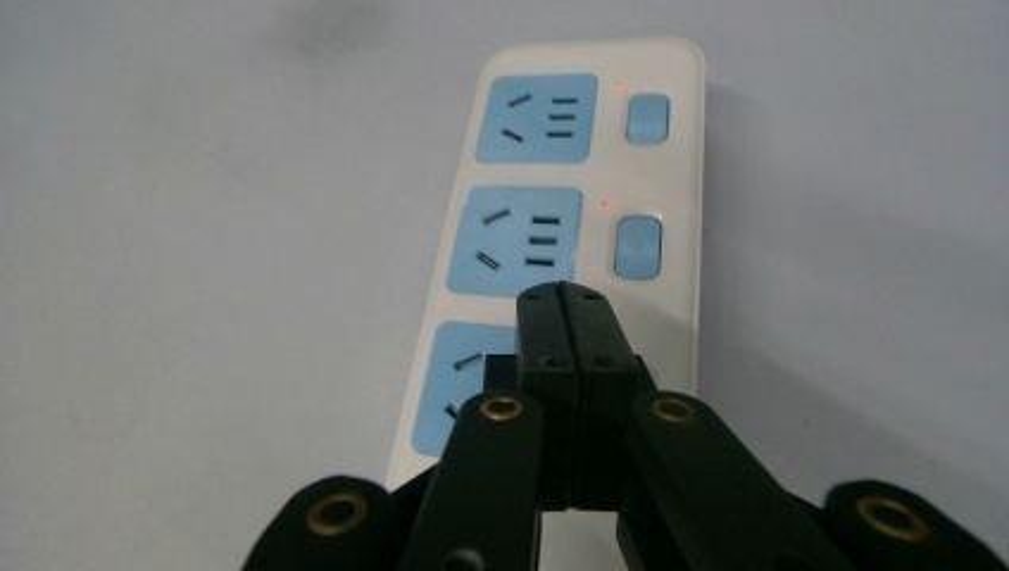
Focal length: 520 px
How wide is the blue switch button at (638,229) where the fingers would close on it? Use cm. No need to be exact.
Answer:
1 cm
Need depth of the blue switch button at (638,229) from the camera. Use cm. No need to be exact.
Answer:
13 cm
